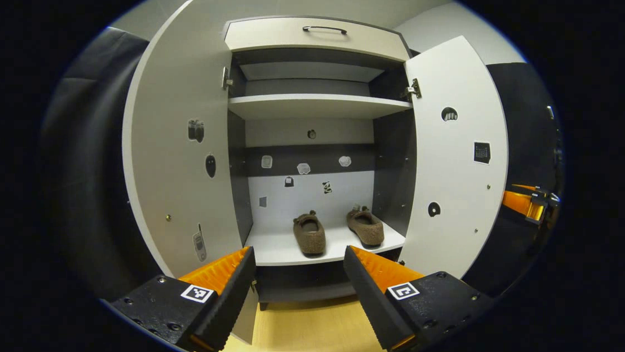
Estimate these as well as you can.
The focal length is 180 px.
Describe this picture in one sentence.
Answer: A gripper with black and orange fingers faces an open white and dark grey cabinet with stickers on it and a pair of brown shoes on a white shelf inside.
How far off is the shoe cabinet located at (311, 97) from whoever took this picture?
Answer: Approximately 36.7 centimeters.
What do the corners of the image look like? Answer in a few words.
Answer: Black, outside the round fisheye view.
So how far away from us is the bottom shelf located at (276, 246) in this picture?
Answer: Roughly 47.5 centimeters from the viewpoint.
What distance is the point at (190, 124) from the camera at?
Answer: Approximately 18.9 centimeters.
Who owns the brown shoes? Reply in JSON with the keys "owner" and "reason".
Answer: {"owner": null, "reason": "The photo doesn't show who the shoes belong to."}
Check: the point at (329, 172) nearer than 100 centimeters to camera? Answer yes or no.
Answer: yes
